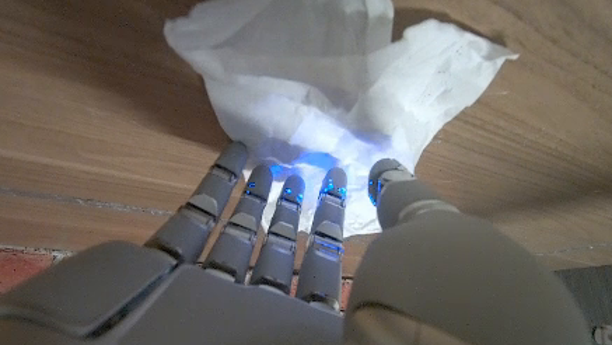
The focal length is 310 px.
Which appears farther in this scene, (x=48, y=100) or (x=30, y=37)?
(x=48, y=100)

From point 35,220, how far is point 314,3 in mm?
368

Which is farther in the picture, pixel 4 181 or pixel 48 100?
pixel 4 181

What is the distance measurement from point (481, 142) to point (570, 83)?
0.049 meters

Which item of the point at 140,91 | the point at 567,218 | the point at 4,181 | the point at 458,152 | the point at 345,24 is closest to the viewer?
the point at 345,24

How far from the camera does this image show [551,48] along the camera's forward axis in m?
0.127

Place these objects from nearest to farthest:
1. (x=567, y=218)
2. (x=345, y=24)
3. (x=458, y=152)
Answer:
(x=345, y=24) < (x=458, y=152) < (x=567, y=218)

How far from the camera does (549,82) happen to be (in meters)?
0.143

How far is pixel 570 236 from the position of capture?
1.314 ft

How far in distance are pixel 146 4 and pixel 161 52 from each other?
0.065 feet

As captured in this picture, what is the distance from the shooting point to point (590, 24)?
118mm

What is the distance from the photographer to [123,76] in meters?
0.135

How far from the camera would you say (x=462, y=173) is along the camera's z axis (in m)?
0.225

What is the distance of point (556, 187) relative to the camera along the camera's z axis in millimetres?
249

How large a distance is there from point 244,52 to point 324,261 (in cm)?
7.6

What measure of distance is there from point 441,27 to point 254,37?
0.211ft

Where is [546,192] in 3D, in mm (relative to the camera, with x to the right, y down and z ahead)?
(196, 17, 260)

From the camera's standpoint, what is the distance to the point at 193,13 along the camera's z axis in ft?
0.360

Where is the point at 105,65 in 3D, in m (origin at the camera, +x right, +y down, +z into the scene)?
(-0.081, -0.039, 0.129)

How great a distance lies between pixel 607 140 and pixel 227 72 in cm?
21.4

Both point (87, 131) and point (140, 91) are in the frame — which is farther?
point (87, 131)

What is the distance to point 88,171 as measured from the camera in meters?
0.215

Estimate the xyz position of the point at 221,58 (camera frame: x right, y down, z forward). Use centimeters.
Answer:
(-3.1, -3.8, 11.7)
